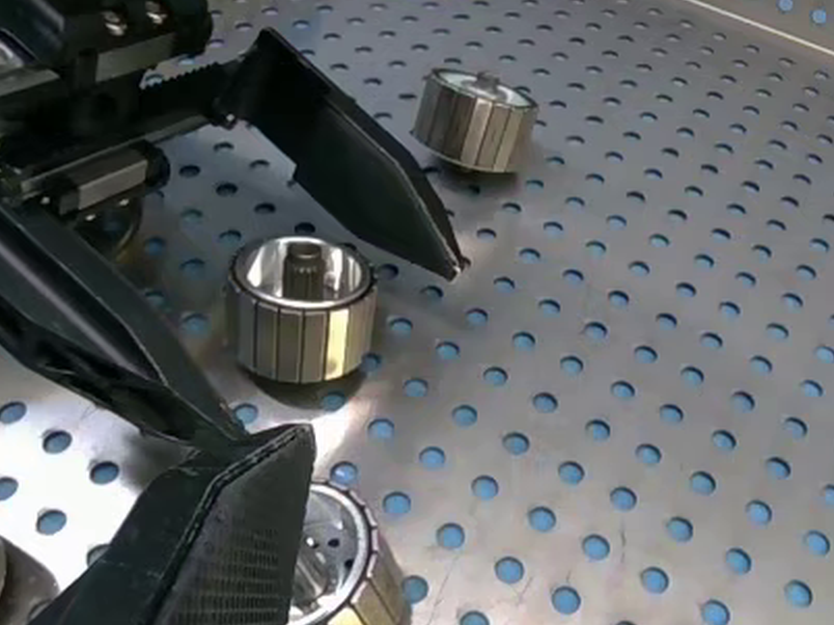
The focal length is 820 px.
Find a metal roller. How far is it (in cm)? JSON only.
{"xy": [301, 304], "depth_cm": 19.0}
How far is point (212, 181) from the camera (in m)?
0.256
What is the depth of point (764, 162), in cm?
29.7
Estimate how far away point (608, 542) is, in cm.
19.5
